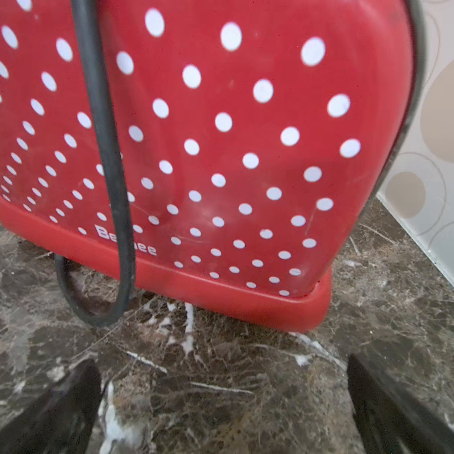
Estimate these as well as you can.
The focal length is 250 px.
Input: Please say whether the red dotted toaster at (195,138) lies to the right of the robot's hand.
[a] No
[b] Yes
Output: a
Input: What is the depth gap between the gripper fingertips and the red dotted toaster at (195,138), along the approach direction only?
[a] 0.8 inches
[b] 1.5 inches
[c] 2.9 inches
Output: b
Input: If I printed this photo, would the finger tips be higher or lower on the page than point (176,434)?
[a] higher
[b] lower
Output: a
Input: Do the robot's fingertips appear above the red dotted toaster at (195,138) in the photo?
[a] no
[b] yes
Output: a
